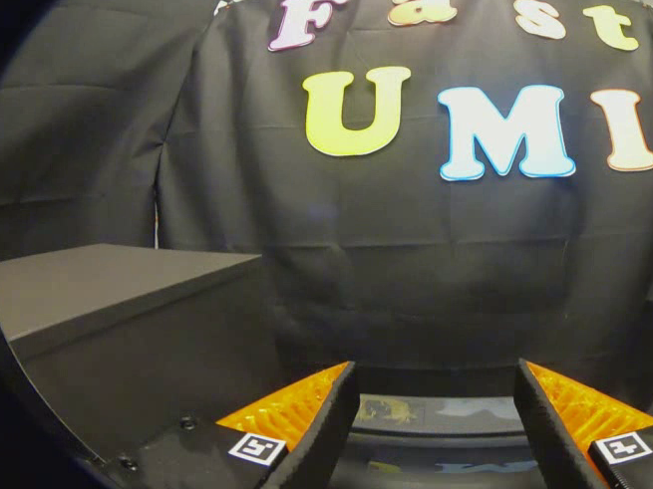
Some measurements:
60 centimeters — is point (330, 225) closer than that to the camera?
Nope
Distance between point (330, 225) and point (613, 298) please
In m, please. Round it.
~0.80 meters
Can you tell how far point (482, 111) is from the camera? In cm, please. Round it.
~72 centimeters
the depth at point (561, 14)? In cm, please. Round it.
~59 centimeters
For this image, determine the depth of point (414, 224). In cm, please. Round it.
~80 centimeters
